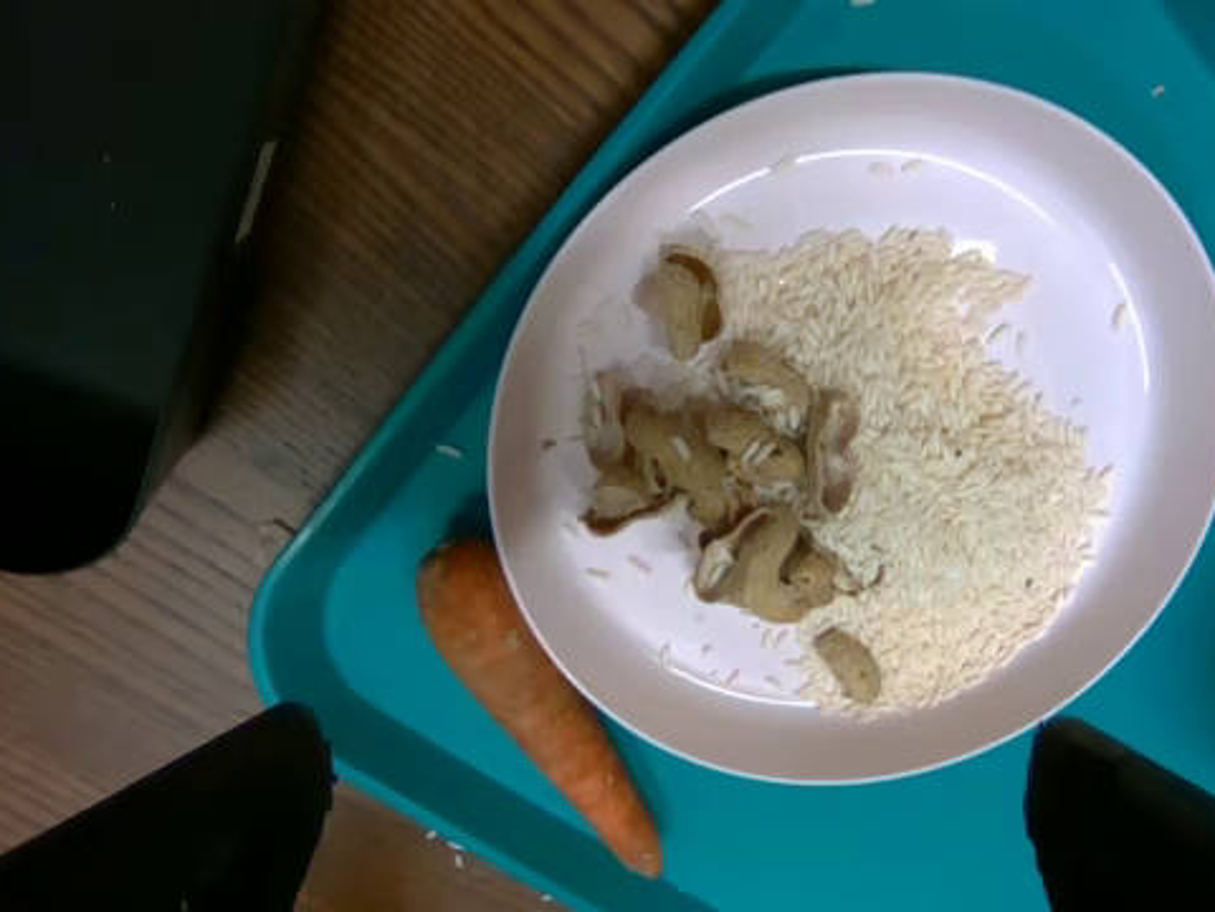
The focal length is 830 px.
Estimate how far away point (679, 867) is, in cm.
27.1
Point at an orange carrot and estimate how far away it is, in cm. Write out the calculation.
Location: (484, 642)
Endpoints: (512, 733), (579, 692)
Apparent size = sqrt((579 - 512)^2 + (733 - 692)^2) = 79 px
Real size ≈ 2.0 cm
Distance = focal length * real size / apparent size = 830 * 2.0 / 79 = 21.0 cm
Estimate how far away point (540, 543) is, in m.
0.21
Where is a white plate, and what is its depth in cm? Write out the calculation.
Location: (1023, 181)
Endpoints: (591, 698), (1130, 159)
Apparent size = sqrt((1130 - 591)^2 + (698 - 159)^2) = 762 px
Real size ≈ 18.3 cm
Distance = focal length * real size / apparent size = 830 * 18.3 / 762 = 19.9 cm
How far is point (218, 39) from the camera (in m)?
0.18
